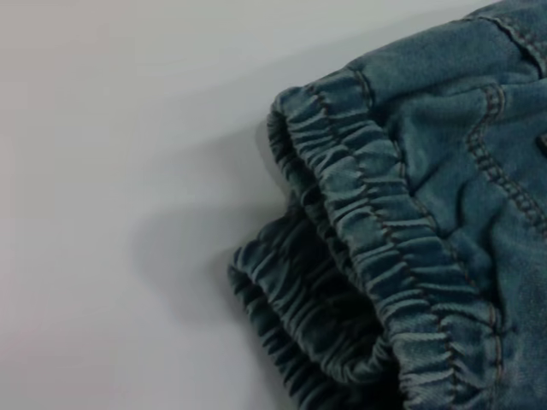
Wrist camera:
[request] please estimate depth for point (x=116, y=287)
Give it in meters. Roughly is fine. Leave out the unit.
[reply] 0.22
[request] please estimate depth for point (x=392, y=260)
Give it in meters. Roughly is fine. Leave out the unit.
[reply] 0.18
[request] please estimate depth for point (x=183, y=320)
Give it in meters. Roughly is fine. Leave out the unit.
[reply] 0.22
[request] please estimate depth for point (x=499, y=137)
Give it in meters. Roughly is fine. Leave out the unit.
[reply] 0.22
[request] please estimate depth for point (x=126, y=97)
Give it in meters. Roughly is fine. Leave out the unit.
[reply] 0.26
